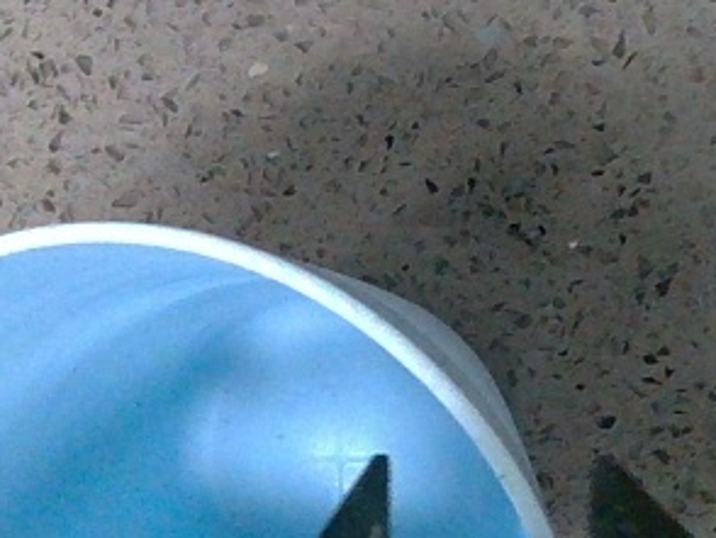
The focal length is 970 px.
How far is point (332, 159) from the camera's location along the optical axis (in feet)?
0.517

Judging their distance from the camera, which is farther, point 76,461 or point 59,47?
point 59,47

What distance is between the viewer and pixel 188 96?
0.162 meters

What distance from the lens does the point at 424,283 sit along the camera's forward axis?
155 mm

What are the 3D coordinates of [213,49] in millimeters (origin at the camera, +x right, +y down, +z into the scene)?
(-24, -36, 161)

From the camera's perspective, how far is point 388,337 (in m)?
0.074

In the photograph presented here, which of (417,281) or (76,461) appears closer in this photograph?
(76,461)

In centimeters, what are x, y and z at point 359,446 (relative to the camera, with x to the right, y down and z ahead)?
(0.0, 2.9, 15.6)

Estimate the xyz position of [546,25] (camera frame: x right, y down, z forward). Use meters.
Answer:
(0.029, -0.038, 0.150)

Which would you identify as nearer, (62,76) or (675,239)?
(675,239)

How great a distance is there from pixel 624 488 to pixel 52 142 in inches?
4.62

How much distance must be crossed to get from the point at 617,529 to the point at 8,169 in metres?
0.126

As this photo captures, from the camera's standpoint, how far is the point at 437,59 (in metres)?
0.153

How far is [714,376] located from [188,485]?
8.4cm

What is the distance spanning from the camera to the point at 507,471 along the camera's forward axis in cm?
7.3

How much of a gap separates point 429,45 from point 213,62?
0.119 feet

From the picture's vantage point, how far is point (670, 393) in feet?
0.482

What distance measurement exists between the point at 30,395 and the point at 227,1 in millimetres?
76

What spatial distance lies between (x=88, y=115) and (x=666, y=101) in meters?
0.095

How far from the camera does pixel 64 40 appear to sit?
0.548ft

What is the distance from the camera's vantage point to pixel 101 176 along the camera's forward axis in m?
0.166
